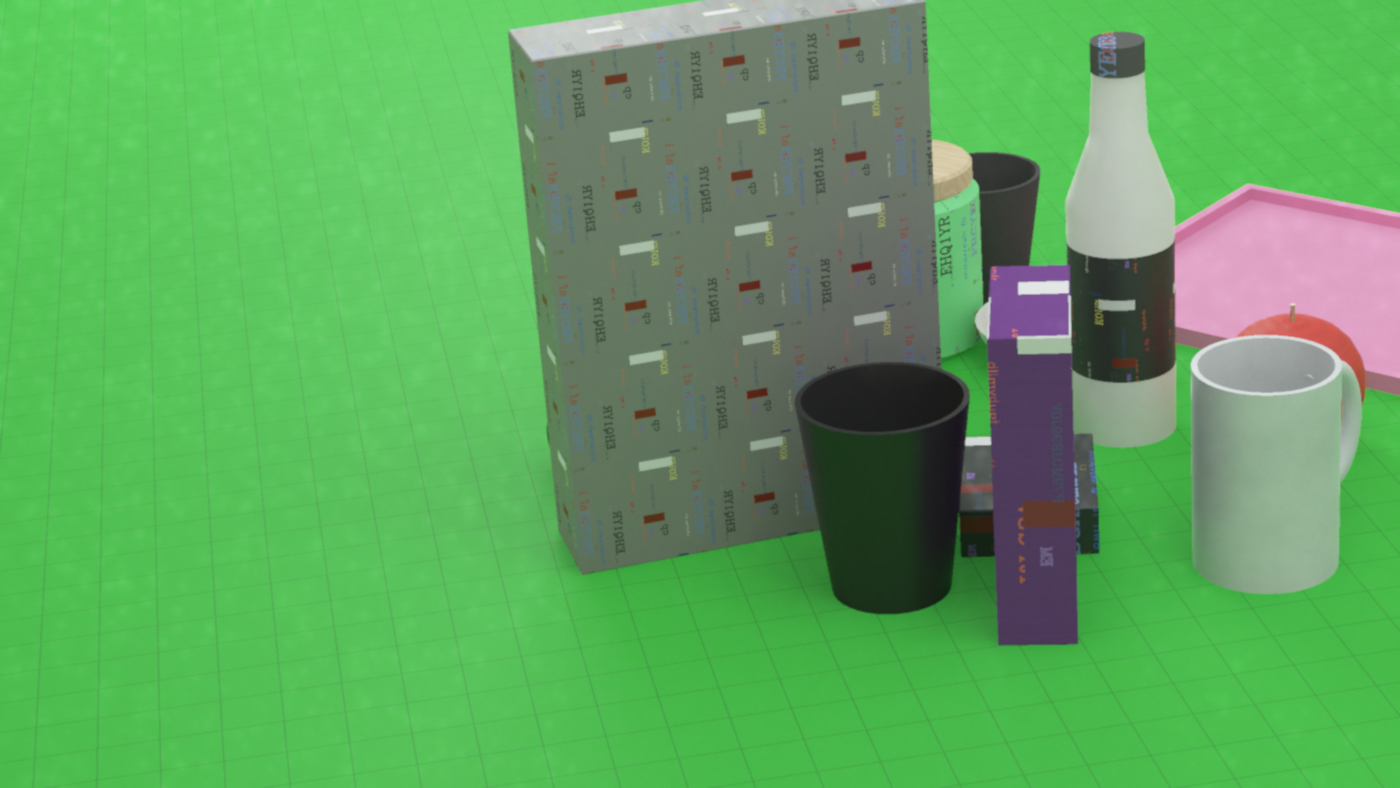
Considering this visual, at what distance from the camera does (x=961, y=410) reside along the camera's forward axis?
1.53 metres

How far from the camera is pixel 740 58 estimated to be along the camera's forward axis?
154.3 cm

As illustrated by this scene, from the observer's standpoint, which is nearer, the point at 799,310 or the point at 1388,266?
the point at 799,310

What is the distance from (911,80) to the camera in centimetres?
157.3

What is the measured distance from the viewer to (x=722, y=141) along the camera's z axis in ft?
5.11

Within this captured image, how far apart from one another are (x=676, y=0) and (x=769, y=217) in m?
1.03

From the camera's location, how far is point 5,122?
2.41m

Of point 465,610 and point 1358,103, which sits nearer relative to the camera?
point 465,610

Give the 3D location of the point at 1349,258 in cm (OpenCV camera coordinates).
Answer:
(41.5, -8.7, 195.0)

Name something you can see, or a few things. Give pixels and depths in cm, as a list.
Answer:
- cup (886, 480): 152.5 cm

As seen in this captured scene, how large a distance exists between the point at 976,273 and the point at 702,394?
0.981ft

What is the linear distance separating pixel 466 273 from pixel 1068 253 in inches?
19.51

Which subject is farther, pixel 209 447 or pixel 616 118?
pixel 209 447

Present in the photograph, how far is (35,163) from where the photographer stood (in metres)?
2.32

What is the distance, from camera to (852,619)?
1.57m

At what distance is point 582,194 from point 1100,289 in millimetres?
319

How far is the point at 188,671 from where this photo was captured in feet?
5.14

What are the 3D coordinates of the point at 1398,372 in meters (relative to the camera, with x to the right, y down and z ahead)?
(0.409, -0.013, 1.786)
